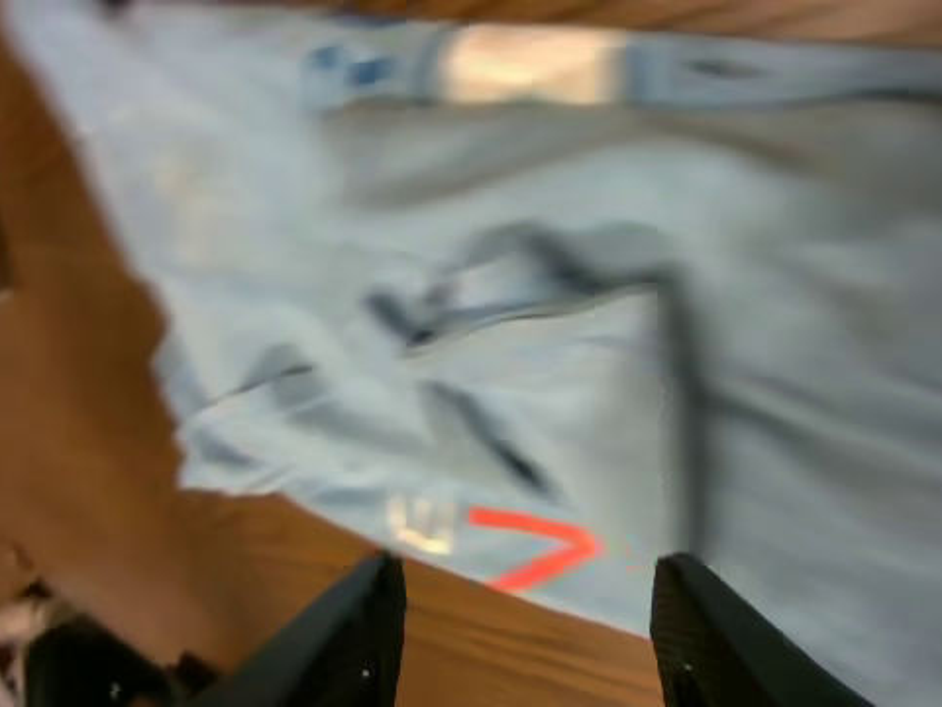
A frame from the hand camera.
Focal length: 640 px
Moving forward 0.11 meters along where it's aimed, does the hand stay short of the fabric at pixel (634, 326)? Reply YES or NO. NO.
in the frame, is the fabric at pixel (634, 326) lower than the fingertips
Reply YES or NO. NO.
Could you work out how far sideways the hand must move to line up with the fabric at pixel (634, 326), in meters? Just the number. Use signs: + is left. -0.03
